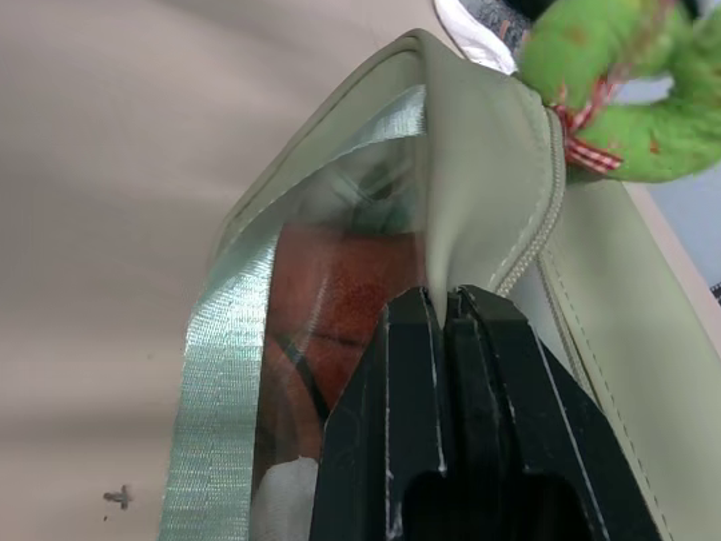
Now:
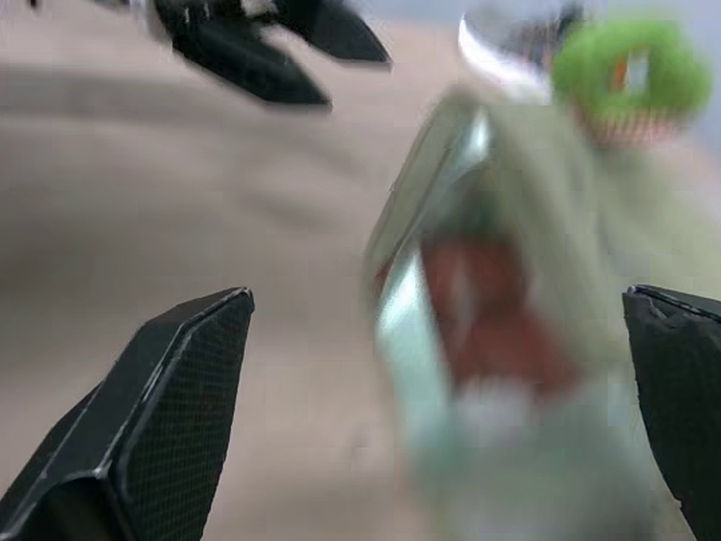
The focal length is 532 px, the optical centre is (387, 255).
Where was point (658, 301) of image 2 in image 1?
on the gripper
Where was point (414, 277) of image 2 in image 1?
[264, 275]
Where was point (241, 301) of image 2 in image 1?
on the gripper
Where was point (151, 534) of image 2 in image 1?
on the gripper
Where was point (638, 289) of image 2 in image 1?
on the gripper
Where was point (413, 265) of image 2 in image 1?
[266, 258]
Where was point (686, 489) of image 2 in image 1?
on the gripper
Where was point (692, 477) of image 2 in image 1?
on the gripper
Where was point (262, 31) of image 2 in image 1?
out of view
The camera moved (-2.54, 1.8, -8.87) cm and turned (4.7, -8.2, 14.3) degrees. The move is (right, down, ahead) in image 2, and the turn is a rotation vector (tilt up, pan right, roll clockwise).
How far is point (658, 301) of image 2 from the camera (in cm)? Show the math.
Match in image 1: it moves with the camera, so can't triangulate
Estimated depth: about 8.9 cm
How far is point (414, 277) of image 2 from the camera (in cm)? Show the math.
Match in image 1: (264, 275)
Lens distortion: small
Without the rotation = (264, 275) rotated by (-4.7, 8.2, -14.3) degrees = (355, 338)
Disparity in y = 338 - 277 = 61 px
Pixels from centre = 338 - 255 = 83 px
Depth = (focal length * move down - pixels from centre * move ahead) / disparity = (532 * 1.8 - 83 * (-8.87)) / 61 = (957.6 - (-736.21)) / 61 = 1693.81 / 61 = 27.8 cm
